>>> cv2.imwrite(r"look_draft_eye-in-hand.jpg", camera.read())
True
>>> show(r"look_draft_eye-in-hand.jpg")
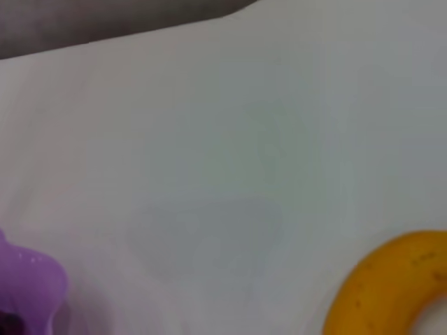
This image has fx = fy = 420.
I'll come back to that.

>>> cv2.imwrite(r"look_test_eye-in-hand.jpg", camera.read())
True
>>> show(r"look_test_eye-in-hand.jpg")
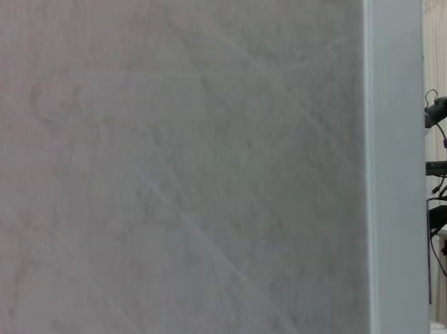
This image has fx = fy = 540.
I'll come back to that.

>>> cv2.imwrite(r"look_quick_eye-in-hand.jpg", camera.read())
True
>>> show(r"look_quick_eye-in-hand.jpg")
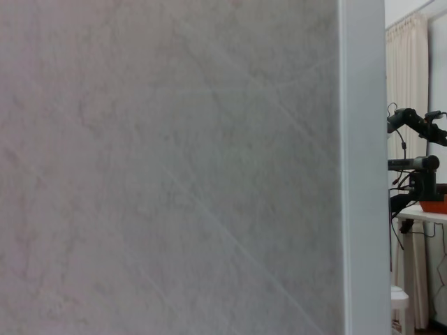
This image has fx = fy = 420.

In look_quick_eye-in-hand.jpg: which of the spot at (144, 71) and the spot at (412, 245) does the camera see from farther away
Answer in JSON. {"value": "spot at (412, 245)"}
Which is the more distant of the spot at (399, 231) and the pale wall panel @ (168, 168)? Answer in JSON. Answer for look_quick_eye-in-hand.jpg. {"value": "spot at (399, 231)"}
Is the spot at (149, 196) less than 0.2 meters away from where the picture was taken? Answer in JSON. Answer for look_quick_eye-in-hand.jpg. {"value": false}
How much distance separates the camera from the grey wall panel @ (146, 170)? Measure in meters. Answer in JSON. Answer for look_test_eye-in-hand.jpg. {"value_m": 0.495}
